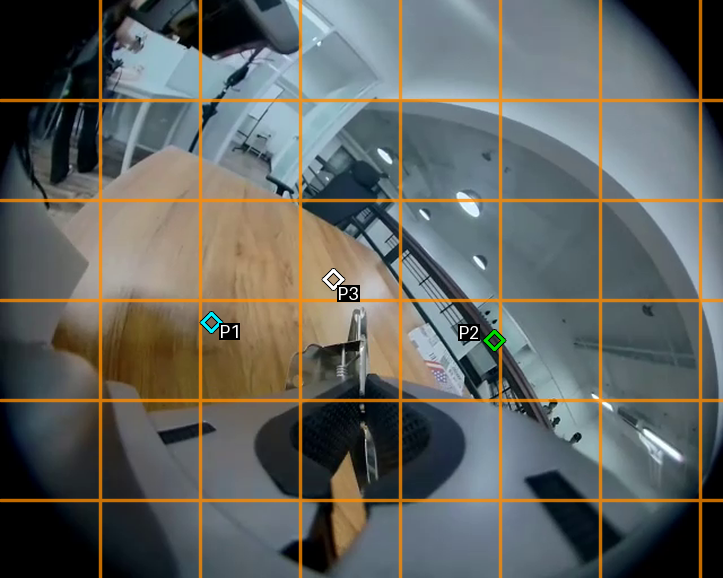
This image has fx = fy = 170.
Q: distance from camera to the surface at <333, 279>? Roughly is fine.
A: 439 mm.
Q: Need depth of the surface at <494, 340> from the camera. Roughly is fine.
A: 696 mm.
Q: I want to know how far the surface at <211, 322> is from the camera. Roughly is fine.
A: 156 mm.
